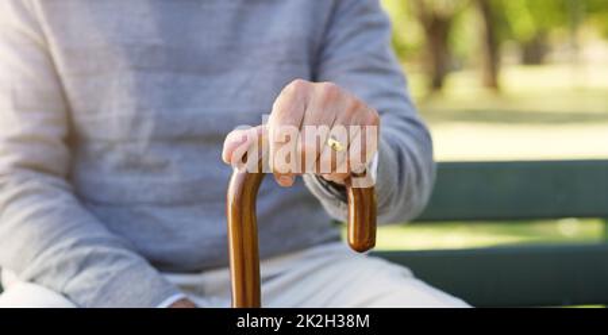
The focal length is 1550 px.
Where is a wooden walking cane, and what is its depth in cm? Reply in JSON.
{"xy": [250, 234], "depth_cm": 128.7}
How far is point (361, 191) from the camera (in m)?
1.282
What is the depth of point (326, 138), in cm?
130.6
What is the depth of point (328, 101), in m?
1.347
